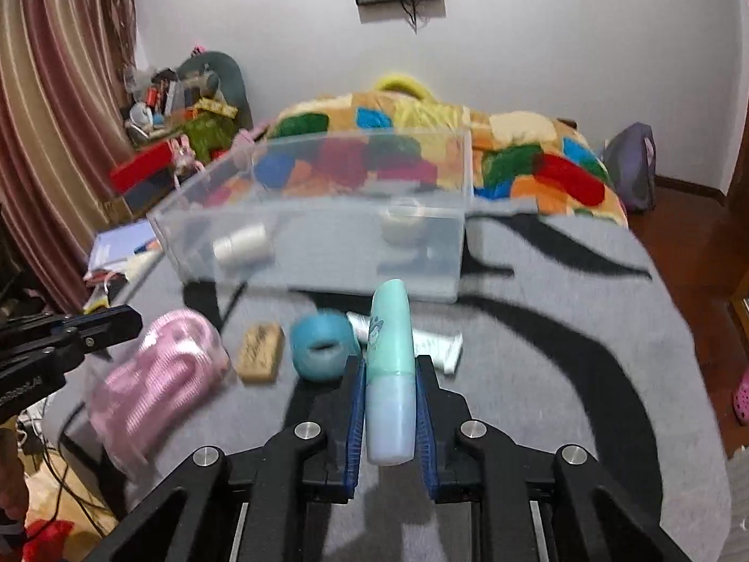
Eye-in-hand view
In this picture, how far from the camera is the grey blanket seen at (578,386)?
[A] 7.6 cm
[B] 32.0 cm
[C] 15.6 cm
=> C
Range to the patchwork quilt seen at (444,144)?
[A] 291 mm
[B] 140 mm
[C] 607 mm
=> A
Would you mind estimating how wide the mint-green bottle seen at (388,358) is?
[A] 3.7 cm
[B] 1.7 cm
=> B
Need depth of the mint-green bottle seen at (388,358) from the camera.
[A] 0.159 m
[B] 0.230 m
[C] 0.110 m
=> C
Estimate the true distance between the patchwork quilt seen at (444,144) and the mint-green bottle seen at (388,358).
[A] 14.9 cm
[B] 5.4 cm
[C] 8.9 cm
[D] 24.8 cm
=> D
